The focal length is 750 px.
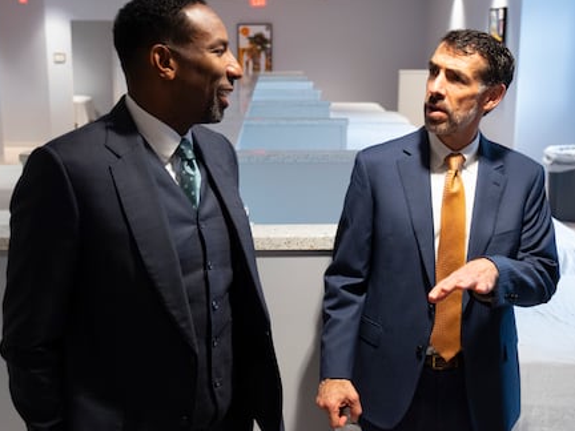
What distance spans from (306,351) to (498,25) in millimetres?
8135

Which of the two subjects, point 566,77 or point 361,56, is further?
point 361,56

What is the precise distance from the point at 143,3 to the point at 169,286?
1.62ft

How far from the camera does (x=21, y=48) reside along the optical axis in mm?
12437

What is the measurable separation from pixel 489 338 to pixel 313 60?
1430 centimetres

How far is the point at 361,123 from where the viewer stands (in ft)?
25.6

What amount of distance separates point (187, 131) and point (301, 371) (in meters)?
0.94

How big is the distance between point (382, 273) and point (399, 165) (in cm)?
23

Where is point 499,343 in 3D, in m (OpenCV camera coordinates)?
(0.44, 0.27, 1.58)

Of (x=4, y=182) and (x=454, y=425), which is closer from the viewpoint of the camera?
(x=454, y=425)

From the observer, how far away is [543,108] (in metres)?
8.50

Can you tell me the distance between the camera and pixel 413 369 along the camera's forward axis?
5.06 feet

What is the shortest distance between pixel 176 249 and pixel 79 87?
14965mm

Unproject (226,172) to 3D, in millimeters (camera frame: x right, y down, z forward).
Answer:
(-118, -84, 1446)

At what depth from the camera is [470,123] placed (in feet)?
5.11

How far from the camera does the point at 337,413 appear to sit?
151 centimetres

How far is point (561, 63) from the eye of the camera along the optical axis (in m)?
8.37

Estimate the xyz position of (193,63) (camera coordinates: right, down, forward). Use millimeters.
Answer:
(-162, -263, 1278)

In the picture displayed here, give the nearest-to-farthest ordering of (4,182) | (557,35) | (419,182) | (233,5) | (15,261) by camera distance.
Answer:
(15,261), (419,182), (4,182), (557,35), (233,5)

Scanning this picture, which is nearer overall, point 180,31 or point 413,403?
point 180,31

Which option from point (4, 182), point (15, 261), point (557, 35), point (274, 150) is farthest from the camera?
point (557, 35)

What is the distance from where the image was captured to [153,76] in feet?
4.24

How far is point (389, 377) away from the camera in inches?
61.3
